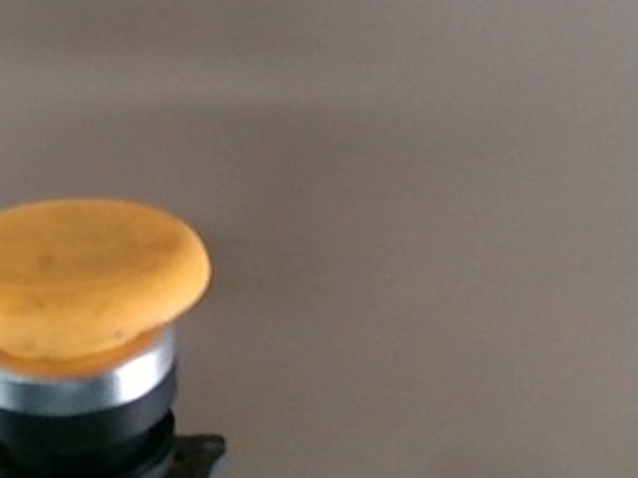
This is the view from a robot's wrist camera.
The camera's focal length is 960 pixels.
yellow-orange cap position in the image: column 65, row 287
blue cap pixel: Not in the image
